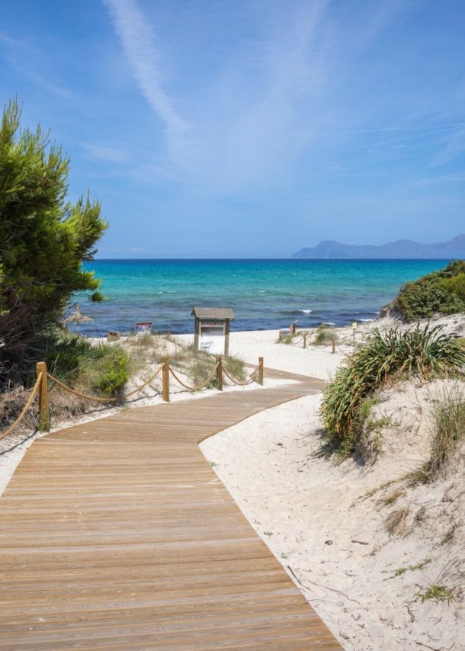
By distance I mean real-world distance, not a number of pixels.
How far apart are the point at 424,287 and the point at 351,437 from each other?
24.0m

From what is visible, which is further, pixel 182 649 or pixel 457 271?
pixel 457 271

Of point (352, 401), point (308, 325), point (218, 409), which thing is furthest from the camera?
point (308, 325)

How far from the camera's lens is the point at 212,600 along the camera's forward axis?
3.79m

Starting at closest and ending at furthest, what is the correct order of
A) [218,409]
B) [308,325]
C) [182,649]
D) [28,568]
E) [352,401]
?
[182,649]
[28,568]
[352,401]
[218,409]
[308,325]

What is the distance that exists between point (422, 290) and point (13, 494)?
26.9 m

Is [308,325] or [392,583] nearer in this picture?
[392,583]

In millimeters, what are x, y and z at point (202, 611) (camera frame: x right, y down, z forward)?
(-222, 2111, 3641)

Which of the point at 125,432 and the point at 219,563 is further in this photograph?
the point at 125,432

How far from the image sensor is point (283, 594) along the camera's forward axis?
3.93 m

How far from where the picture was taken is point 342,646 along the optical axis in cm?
338

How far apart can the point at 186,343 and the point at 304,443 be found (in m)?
10.7

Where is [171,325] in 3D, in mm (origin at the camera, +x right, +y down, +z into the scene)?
(-4550, 28, 36594)

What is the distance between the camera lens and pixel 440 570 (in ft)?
13.0

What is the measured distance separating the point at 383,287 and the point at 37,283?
223ft

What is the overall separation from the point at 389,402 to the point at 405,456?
872 mm

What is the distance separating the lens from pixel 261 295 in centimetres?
6028

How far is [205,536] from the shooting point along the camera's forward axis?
4.88 metres

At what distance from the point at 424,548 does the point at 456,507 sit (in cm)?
47

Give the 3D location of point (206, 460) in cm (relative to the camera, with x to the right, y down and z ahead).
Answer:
(-38, 201, 734)

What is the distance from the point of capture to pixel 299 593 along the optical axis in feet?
13.0

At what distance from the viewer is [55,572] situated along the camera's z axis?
4.11 meters

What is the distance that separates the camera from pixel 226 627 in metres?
3.47
